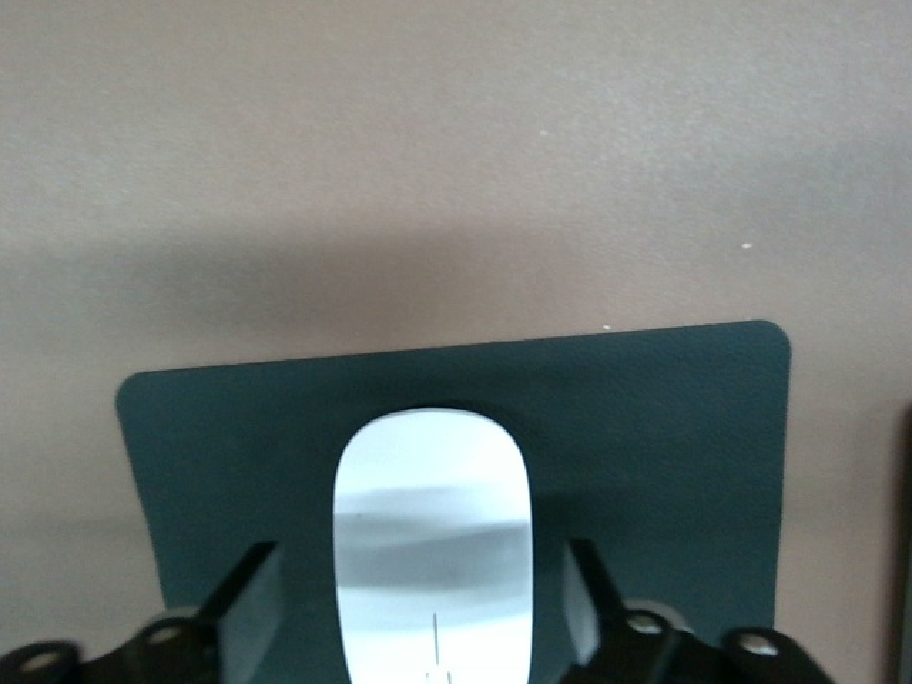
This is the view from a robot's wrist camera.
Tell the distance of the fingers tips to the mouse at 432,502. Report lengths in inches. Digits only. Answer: 0.8
